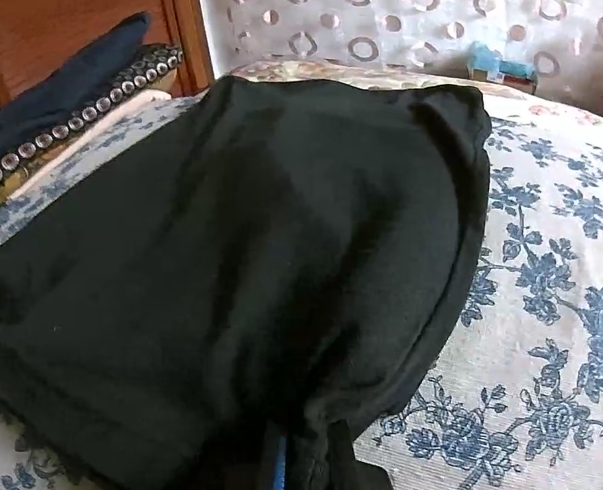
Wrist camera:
- how far is the spot at (364, 232) from the spot at (137, 467) in real life
[inches] Round it. Just the number.
= 5
- Is it the case that the spot at (508, 479) lies farther from the camera than the spot at (364, 232)?
= no
- So is the spot at (12, 38) further from the camera than 20 inches, would you say?
= yes
- how far is it the spot at (413, 33) to the spot at (12, 38)
[inches] Round it. Just the number.
= 63
- Need depth of the spot at (413, 33) from the camera. [inches] Round it. Just the number.
= 67
- What is the direct line distance between the spot at (280, 143) and the spot at (508, 479) in inches? Round it. Just the number.
= 8
